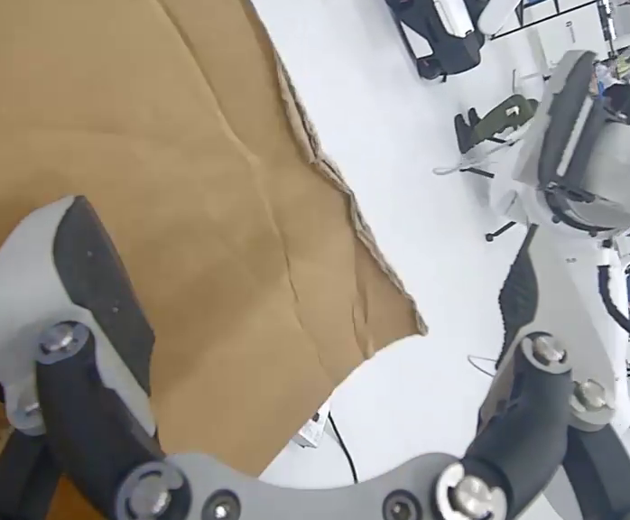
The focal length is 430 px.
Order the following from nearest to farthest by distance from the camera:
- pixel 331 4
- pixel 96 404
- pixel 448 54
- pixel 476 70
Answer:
1. pixel 96 404
2. pixel 331 4
3. pixel 448 54
4. pixel 476 70

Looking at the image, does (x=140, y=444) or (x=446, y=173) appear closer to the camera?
(x=140, y=444)

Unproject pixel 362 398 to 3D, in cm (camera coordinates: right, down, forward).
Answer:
(17.6, 50.8, 166.0)

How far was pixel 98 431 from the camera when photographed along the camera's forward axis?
68mm

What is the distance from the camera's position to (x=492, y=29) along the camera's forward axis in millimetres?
2208

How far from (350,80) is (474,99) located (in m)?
1.60

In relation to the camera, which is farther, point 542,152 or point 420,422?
point 420,422

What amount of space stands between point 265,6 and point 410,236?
124.4 centimetres

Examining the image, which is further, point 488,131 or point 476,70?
point 476,70

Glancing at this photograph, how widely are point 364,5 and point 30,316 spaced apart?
2308mm

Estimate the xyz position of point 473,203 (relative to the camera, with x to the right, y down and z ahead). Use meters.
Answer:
(1.026, -0.366, 2.771)

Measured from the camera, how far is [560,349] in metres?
0.09

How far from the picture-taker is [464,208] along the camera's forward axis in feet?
8.75

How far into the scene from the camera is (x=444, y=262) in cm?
238.8

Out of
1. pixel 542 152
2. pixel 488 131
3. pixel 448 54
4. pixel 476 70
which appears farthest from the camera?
pixel 476 70

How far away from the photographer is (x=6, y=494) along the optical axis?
7.6 centimetres

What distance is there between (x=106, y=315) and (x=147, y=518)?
4.4 cm

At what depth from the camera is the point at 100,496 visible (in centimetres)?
6.5

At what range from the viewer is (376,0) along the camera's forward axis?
6.865ft

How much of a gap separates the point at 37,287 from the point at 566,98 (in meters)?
0.19

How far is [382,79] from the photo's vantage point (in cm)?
206.8

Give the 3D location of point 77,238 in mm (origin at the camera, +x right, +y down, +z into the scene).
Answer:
(-52, -5, 92)

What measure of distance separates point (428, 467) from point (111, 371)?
0.186ft
